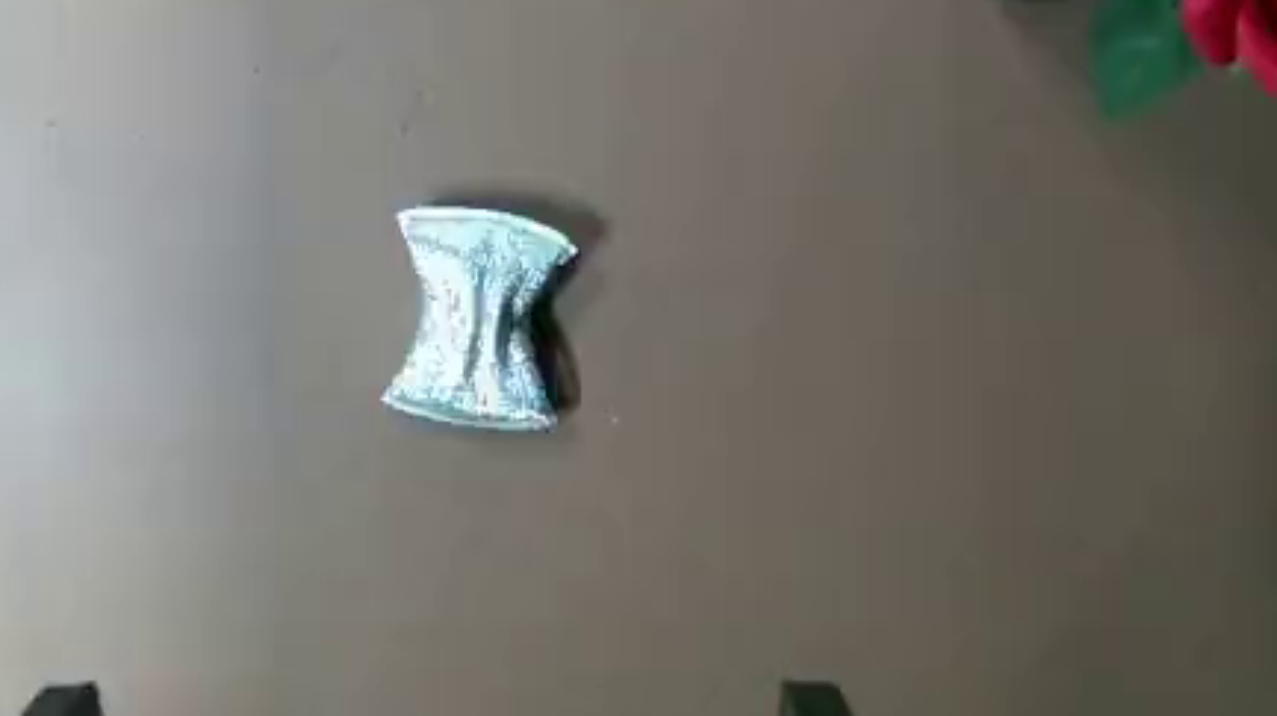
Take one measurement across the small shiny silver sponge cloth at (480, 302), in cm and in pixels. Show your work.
True size ≈ 11.9 cm
Endpoints: (469, 424), (490, 210)
Apparent size = sqrt((490 - 469)^2 + (424 - 210)^2) = 215 px
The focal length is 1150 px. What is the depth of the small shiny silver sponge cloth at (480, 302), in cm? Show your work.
Distance = focal length * true size / apparent size = 1150 * 11.9 / 215 = 63.7 cm
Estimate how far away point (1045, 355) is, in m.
0.62
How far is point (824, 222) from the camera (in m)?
0.61
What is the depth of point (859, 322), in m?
0.62
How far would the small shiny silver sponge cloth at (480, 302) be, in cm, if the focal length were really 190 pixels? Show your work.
Distance = focal length * true size / apparent size = 190 * 11.9 / 215 = 10.5 cm
